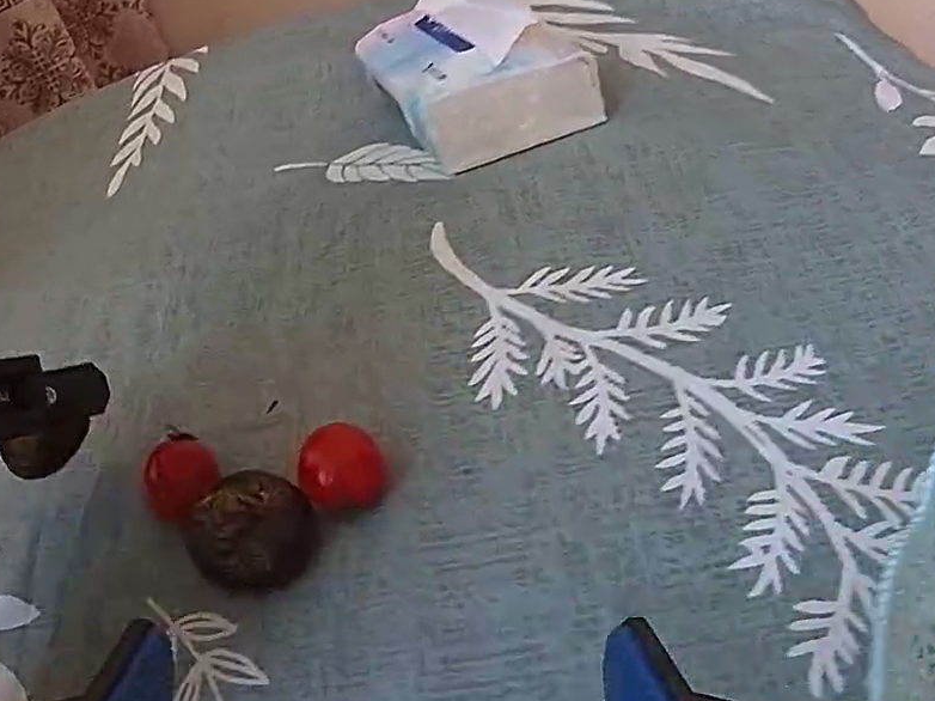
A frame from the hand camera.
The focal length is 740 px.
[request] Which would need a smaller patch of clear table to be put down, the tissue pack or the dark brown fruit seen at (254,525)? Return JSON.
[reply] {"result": "the dark brown fruit"}
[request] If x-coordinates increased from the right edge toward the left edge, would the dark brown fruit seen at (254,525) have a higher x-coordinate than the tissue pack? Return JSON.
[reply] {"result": "yes"}
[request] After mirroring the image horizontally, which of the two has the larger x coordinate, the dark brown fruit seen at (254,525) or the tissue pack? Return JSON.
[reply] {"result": "the dark brown fruit"}
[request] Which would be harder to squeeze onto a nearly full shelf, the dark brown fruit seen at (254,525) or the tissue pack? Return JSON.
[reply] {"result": "the tissue pack"}
